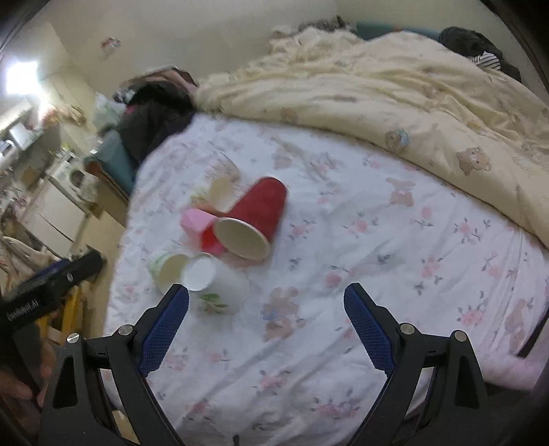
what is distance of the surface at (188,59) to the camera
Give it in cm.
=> 106.4 centimetres
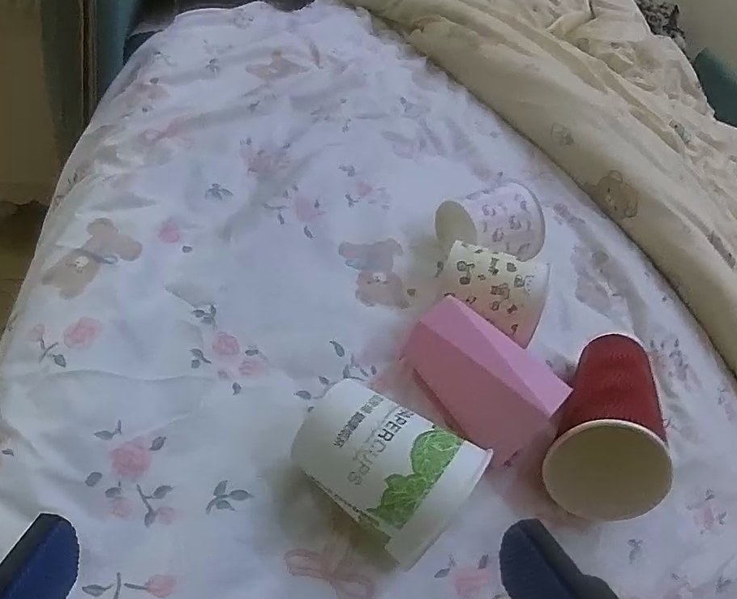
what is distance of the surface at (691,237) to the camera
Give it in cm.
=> 48.0 centimetres
